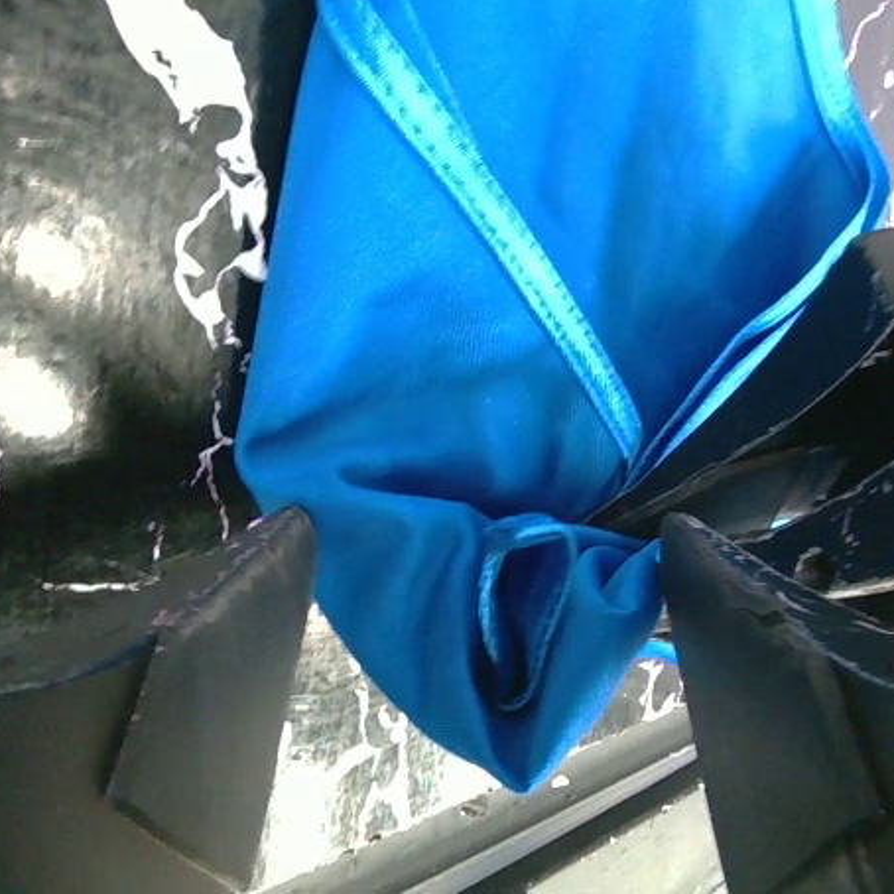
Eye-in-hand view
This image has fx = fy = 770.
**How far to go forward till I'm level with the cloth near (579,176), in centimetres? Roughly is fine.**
9

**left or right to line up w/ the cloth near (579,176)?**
right

